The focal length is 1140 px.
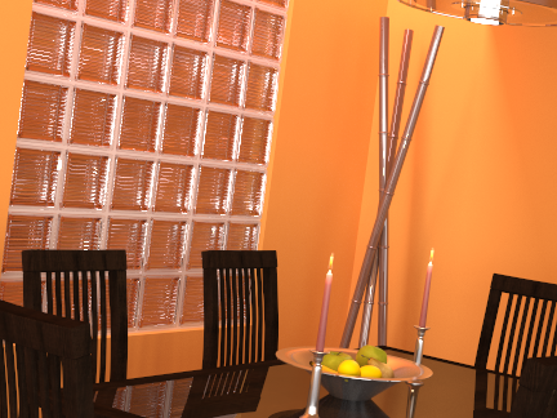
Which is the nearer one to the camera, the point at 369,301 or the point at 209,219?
the point at 209,219

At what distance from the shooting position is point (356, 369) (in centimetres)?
232

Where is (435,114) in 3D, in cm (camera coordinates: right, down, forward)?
(58, -35, 420)

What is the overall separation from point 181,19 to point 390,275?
1351 mm

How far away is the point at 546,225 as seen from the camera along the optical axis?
3.92 m

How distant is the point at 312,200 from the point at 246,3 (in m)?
0.79

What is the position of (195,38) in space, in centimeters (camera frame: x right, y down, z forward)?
(-25, -52, 354)

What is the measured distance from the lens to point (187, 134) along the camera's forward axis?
3.57m

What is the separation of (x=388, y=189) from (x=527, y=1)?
1.53 meters

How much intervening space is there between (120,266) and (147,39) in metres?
0.94

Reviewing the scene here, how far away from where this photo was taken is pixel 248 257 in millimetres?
3070

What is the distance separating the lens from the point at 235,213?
380 cm

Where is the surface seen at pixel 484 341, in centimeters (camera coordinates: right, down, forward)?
(59, 38, 326)

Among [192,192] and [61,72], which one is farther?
[192,192]

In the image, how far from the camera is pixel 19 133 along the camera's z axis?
3056 millimetres

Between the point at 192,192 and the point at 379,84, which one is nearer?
the point at 192,192

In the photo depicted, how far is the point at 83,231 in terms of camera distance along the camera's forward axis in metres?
3.29

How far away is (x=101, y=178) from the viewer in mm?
3310

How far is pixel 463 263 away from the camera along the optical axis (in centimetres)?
411

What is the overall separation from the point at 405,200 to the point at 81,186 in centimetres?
143

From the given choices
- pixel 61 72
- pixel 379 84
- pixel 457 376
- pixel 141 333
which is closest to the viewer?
pixel 457 376

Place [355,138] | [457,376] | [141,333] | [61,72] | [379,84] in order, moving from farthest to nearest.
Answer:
[355,138] > [379,84] > [141,333] > [61,72] > [457,376]

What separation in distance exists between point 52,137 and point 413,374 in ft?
4.18
